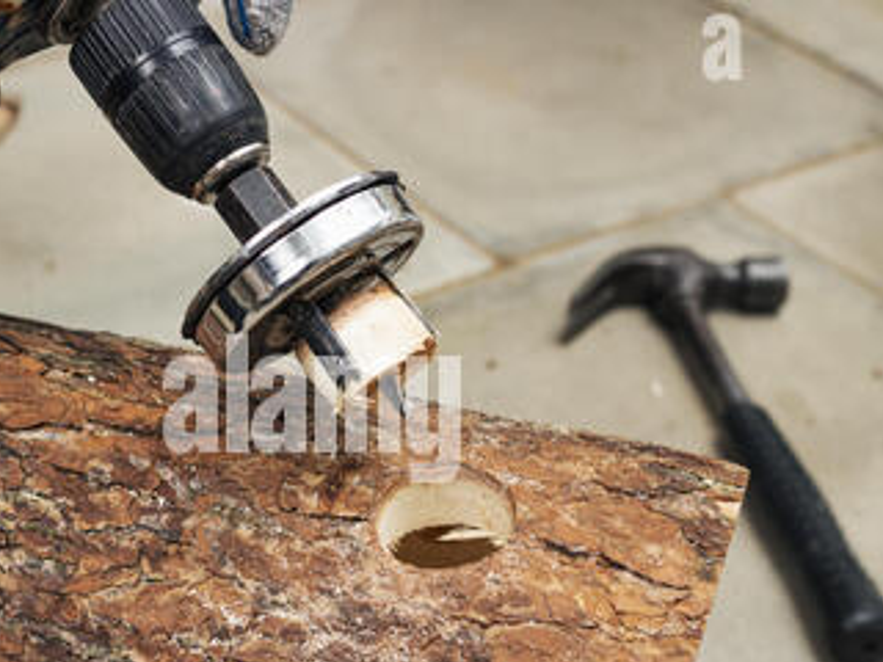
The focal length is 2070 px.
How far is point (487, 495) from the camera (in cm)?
86.6
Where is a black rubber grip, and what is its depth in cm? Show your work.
Position in the image: (815, 542)
Opposite edges: (740, 406), (881, 660)
Span in the image = √((881 − 740)² + (660 − 406)²) = 291 px
True span ≈ 16.0 cm
Depth = focal length × true span ÷ span in the image = 2070 × 16.0 ÷ 291 = 113.8 cm
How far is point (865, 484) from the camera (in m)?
1.238
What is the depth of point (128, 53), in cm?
79.3
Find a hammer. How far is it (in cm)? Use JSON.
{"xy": [751, 426], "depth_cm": 120.8}
